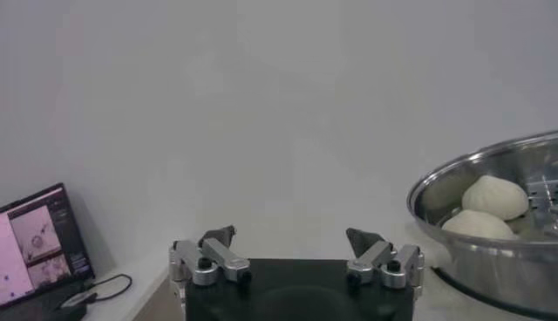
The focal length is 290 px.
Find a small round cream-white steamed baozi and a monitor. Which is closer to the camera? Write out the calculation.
Small round cream-white steamed baozi: at (494, 196), depth ~ 38.7 cm
Monitor: at (44, 254), depth ~ 72.4 cm
Comparison: 38.7 < 72.4
Closer: small round cream-white steamed baozi
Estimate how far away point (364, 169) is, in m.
0.67
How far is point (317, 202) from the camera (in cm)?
68.9
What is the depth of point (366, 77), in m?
0.64
